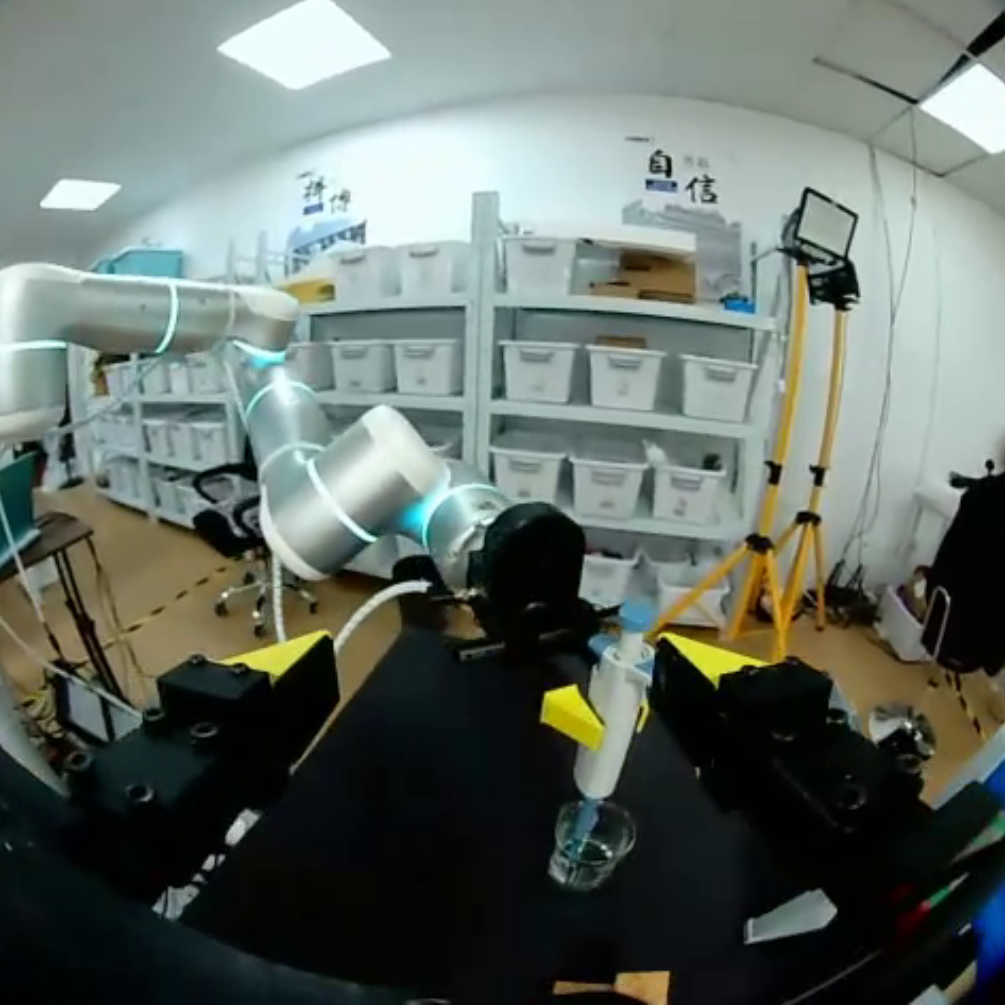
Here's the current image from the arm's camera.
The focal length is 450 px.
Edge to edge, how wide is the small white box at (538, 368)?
24.8 centimeters
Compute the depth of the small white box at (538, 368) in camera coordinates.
164.0 centimeters
